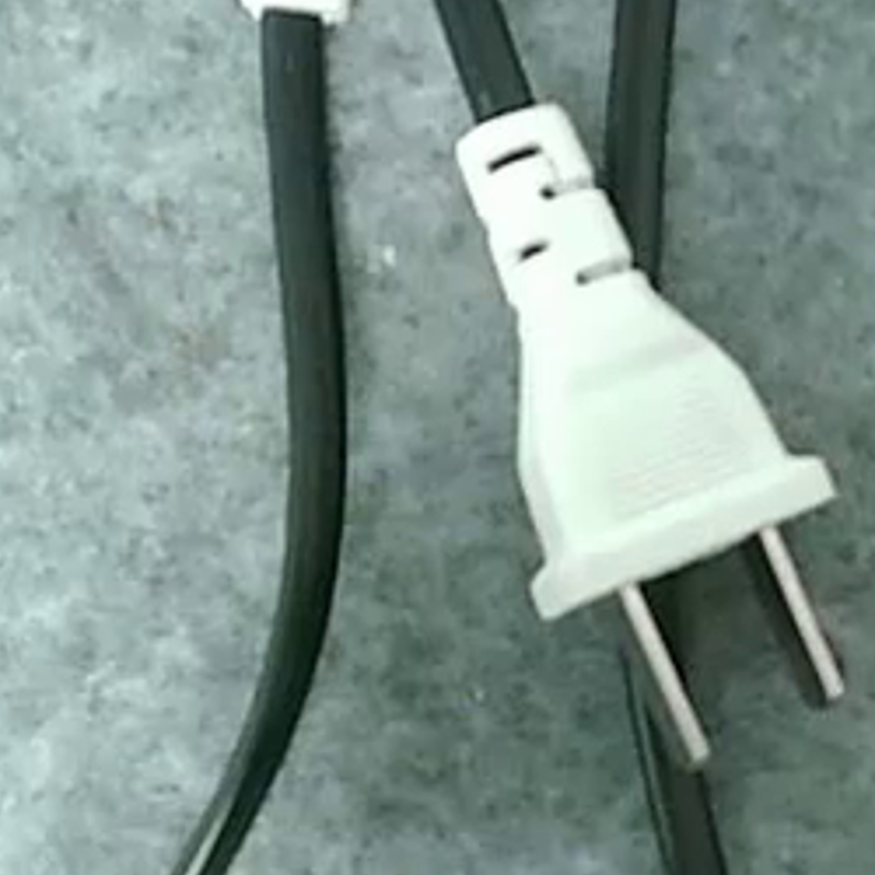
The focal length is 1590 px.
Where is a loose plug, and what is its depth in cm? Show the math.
Position in the image: (642, 463)
Endpoints: (516, 451), (765, 409)
Size in pixels = sqrt((765 - 516)^2 + (451 - 409)^2) = 253 px
True size ≈ 1.7 cm
Distance from the camera = focal length * true size / size in pixels = 1590 * 1.7 / 253 = 10.7 cm
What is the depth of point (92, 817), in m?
0.124
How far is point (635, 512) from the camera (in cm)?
10.4
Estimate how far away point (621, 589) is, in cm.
11.3
